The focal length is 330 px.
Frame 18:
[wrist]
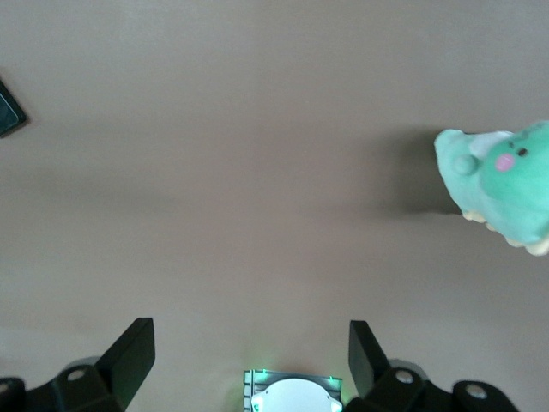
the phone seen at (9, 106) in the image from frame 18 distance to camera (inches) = 18.7
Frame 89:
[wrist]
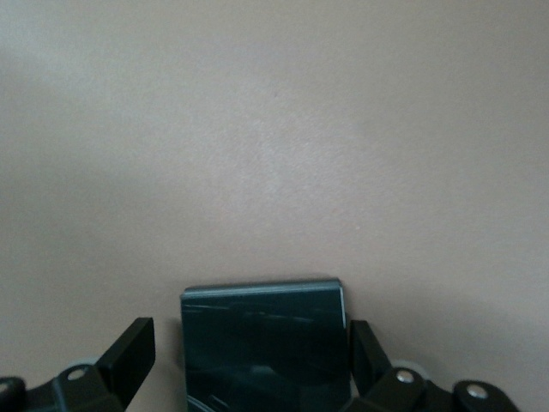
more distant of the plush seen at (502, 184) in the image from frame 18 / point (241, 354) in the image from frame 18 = point (241, 354) in the image from frame 18
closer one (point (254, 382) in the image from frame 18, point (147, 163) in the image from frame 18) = point (147, 163) in the image from frame 18
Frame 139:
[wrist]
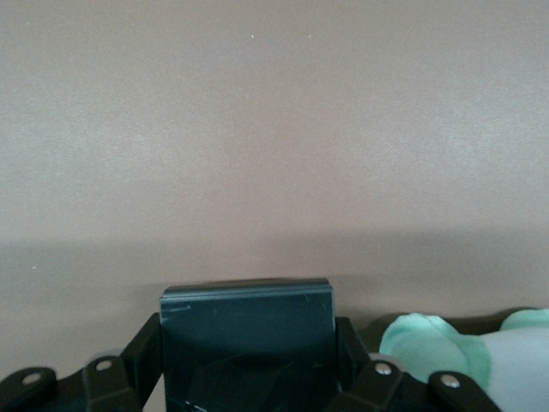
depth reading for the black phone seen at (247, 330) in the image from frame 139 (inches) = 5.5
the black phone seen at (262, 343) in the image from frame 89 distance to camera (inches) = 5.7
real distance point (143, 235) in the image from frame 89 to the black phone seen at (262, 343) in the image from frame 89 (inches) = 3.3
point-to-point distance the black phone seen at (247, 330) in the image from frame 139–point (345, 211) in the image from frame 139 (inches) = 3.0
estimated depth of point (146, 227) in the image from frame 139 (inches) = 6.8
